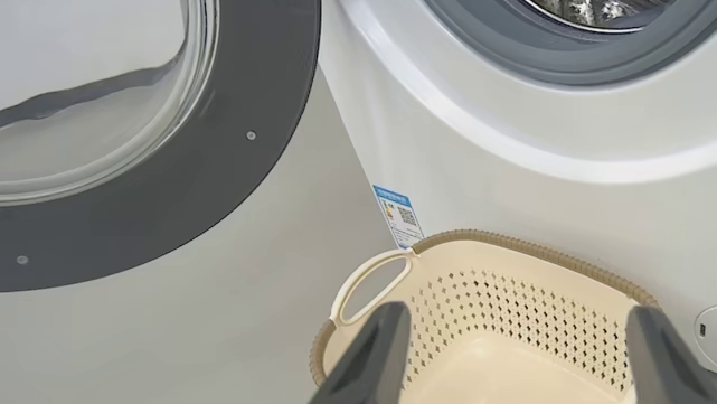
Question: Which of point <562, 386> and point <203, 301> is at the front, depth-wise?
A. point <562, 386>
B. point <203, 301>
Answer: A.

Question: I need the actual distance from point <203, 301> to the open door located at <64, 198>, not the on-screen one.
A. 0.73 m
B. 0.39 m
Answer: B.

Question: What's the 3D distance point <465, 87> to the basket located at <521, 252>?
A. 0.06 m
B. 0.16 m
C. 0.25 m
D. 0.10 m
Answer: B.

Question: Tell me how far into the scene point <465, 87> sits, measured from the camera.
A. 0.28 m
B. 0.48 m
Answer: B.

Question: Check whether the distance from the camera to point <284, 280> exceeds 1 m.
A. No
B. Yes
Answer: A.

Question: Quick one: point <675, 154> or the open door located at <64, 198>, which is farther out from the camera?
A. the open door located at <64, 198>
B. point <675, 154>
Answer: A.

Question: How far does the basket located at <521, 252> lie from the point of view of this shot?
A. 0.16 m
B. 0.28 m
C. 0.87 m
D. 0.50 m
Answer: D.

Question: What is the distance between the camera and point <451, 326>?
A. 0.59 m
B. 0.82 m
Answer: A.

